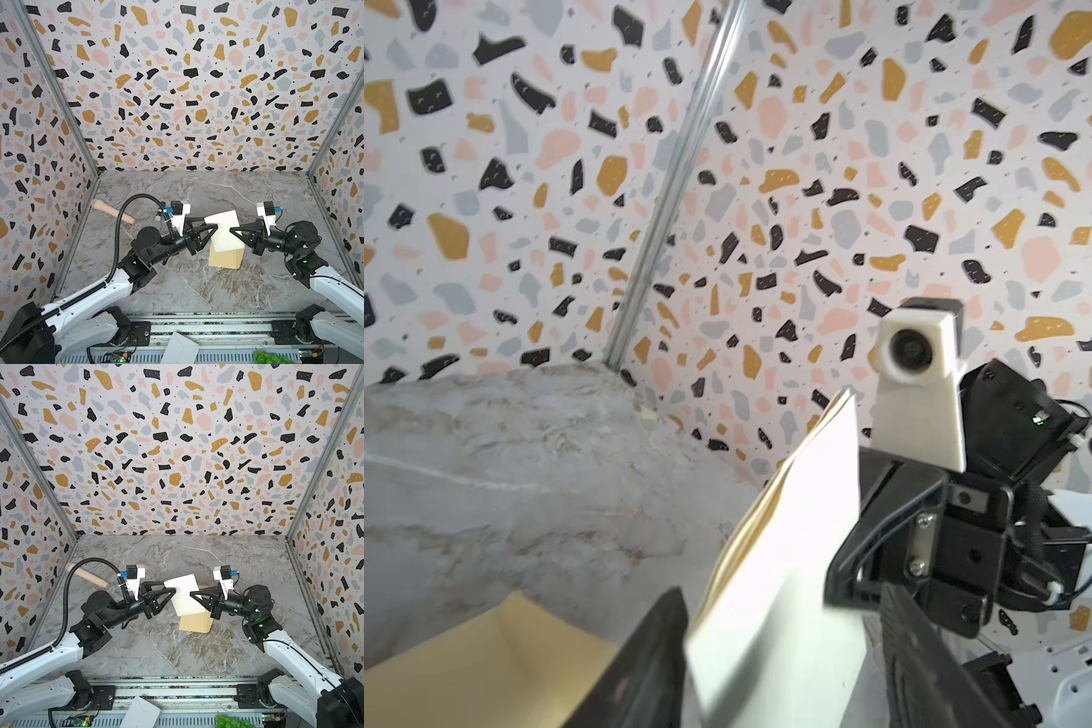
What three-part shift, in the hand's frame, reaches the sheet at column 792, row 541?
0.3 centimeters to the right, 0.1 centimeters up, 2.1 centimeters forward
